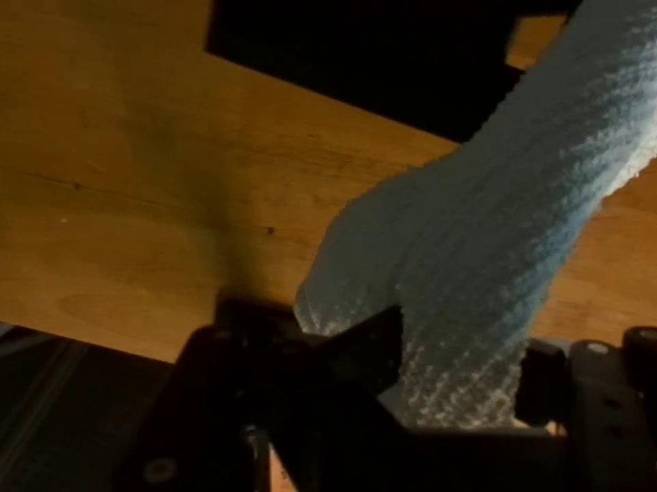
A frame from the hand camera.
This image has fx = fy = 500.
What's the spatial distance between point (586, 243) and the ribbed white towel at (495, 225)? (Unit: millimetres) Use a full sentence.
A straight line from point (586, 243) to the ribbed white towel at (495, 225) would be 263 mm long.
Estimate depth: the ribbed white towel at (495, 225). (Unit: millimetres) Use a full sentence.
Looking through the camera, the ribbed white towel at (495, 225) is about 126 mm away.
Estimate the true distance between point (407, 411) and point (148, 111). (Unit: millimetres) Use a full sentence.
distance from point (407, 411) to point (148, 111) is roughly 297 mm
